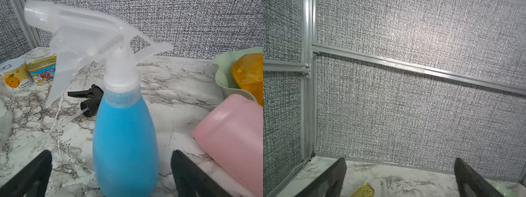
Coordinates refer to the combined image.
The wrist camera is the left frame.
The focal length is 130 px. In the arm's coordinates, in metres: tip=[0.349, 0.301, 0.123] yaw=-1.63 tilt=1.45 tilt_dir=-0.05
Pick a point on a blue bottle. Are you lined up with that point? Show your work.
Blue bottle: at (125, 143)
Spot straight below the gripper: (120, 191)
Offset right in the image ≈ 0.009 m
Offset up in the image ≈ 0.016 m
Image right, in the arm's axes = (cos(yaw), sin(yaw)) = (cos(-1.63), sin(-1.63)) = (-0.059, -0.998)
Image up, in the arm's axes = (-sin(yaw), cos(yaw)) = (0.998, -0.059)
Move = offset right * image right + offset up * image up = 0.009 * (-0.059, -0.998) + 0.016 * (0.998, -0.059) = (0.015, -0.010) m
New position = tip + move = (0.349, 0.301) + (0.015, -0.010) = (0.364, 0.291) m
Length of the move = sqrt(0.015^2 + (-0.010)^2) = 0.018 m
Lined up (within 0.02 m)? 0.018 < 0.02, so yes
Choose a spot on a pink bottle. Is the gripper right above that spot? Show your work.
Pink bottle: at (254, 143)
Spot straight below the gripper: (120, 191)
Offset right in the image ≈ 0.144 m
Offset up in the image ≈ 0.034 m
Image right, in the arm's axes = (cos(yaw), sin(yaw)) = (cos(-1.63), sin(-1.63)) = (-0.059, -0.998)
Image up, in the arm's axes = (-sin(yaw), cos(yaw)) = (0.998, -0.059)
Move = offset right * image right + offset up * image up = 0.144 * (-0.059, -0.998) + 0.034 * (0.998, -0.059) = (0.025, -0.146) m
New position = tip + move = (0.349, 0.301) + (0.025, -0.146) = (0.374, 0.155) m
Length of the move = sqrt(0.025^2 + (-0.146)^2) = 0.148 m
Lined up (within 0.02 m)? 0.148 >= 0.02, so no
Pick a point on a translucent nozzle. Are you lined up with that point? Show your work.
Translucent nozzle: at (92, 31)
Spot straight below the gripper: (120, 191)
Offset right in the image ≈ -0.005 m
Offset up in the image ≈ 0.039 m
Image right, in the arm's axes = (cos(yaw), sin(yaw)) = (cos(-1.63), sin(-1.63)) = (-0.059, -0.998)
Image up, in the arm's axes = (-sin(yaw), cos(yaw)) = (0.998, -0.059)
Move = offset right * image right + offset up * image up = -0.005 * (-0.059, -0.998) + 0.039 * (0.998, -0.059) = (0.039, 0.003) m
New position = tip + move = (0.349, 0.301) + (0.039, 0.003) = (0.388, 0.304) m
Length of the move = sqrt(0.039^2 + 0.003^2) = 0.039 m
Lined up (within 0.02 m)? 0.039 >= 0.02, so no
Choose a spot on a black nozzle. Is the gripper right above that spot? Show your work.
Black nozzle: at (90, 96)
Spot straight below the gripper: (120, 191)
Offset right in the image ≈ -0.066 m
Offset up in the image ≈ 0.189 m
Image right, in the arm's axes = (cos(yaw), sin(yaw)) = (cos(-1.63), sin(-1.63)) = (-0.059, -0.998)
Image up, in the arm's axes = (-sin(yaw), cos(yaw)) = (0.998, -0.059)
Move = offset right * image right + offset up * image up = -0.066 * (-0.059, -0.998) + 0.189 * (0.998, -0.059) = (0.193, 0.055) m
New position = tip + move = (0.349, 0.301) + (0.193, 0.055) = (0.542, 0.356) m
Length of the move = sqrt(0.193^2 + 0.055^2) = 0.201 m
Lined up (within 0.02 m)? 0.201 >= 0.02, so no
